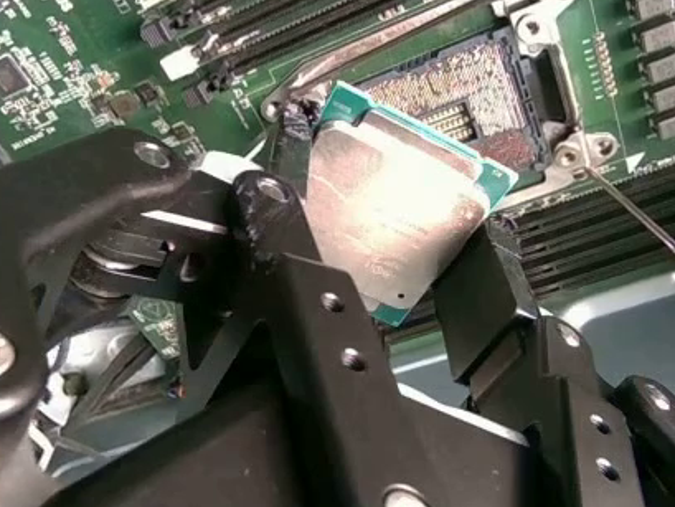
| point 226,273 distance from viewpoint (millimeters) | 114 |
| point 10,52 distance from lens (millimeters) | 201 |
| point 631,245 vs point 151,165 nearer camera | point 151,165 |
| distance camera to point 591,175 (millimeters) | 220 |
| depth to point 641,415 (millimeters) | 106 |
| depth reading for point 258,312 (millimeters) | 95 |
